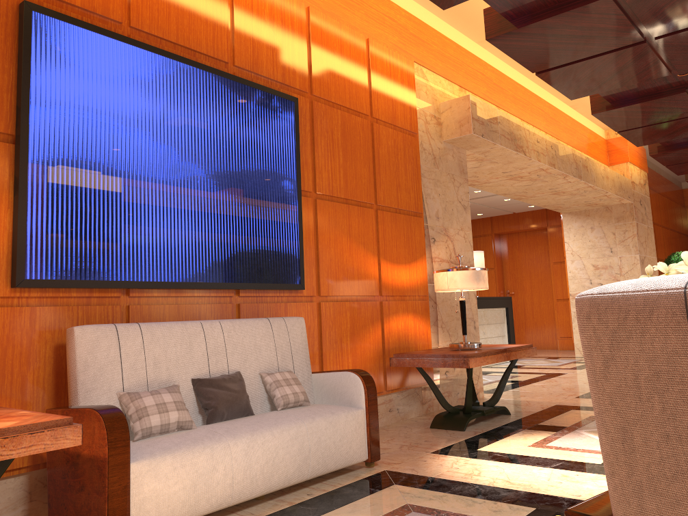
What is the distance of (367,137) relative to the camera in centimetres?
530

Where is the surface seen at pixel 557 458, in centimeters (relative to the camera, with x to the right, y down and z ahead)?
(131, 123, 379)

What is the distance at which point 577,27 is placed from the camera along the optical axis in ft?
16.7

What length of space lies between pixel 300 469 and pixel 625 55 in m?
4.90

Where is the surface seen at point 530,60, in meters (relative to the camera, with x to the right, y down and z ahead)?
(1.79, -1.90, 5.75)

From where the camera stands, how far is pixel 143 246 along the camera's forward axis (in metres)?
3.43

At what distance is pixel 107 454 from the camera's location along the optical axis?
2449 millimetres

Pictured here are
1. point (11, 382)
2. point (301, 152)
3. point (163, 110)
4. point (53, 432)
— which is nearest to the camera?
point (53, 432)

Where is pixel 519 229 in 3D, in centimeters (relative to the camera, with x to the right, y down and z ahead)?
(396, -64, 1368)

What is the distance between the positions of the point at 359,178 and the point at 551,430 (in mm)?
2502

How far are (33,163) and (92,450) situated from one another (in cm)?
143

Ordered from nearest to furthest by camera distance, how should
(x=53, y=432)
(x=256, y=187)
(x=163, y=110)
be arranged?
(x=53, y=432), (x=163, y=110), (x=256, y=187)

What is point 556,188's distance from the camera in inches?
365

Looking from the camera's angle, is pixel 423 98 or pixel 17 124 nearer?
pixel 17 124

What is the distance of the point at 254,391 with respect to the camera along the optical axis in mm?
3596

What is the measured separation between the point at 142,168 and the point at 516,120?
16.4ft

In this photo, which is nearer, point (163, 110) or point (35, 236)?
point (35, 236)

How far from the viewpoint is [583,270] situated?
1146 cm

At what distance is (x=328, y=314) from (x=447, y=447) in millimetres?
1289

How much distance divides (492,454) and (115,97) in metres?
3.18

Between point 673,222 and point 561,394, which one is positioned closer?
point 561,394

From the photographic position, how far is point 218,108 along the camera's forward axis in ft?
12.9

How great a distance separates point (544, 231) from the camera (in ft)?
44.9
